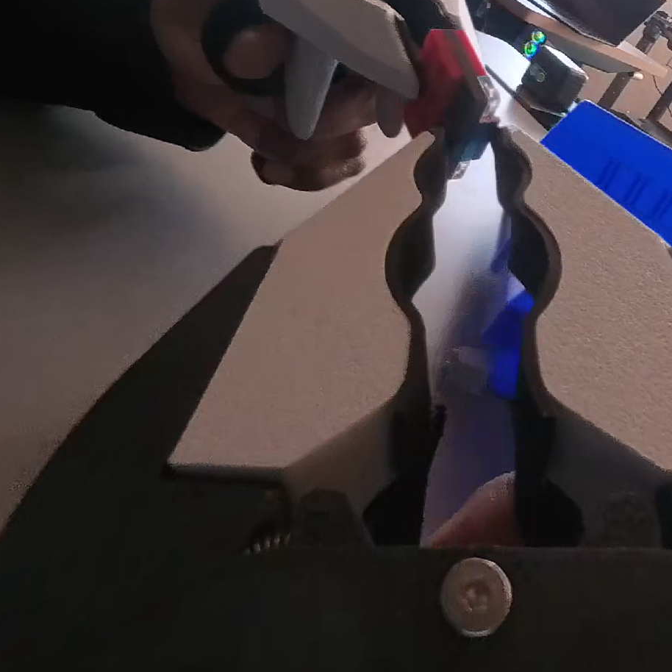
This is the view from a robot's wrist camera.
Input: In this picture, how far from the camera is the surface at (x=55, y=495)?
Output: 7.5 centimetres
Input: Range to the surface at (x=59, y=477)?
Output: 7.7 centimetres
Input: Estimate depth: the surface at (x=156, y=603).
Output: 6.2 centimetres
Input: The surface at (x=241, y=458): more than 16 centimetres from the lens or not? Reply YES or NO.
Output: NO
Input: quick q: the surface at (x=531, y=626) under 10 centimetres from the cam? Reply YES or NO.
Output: YES
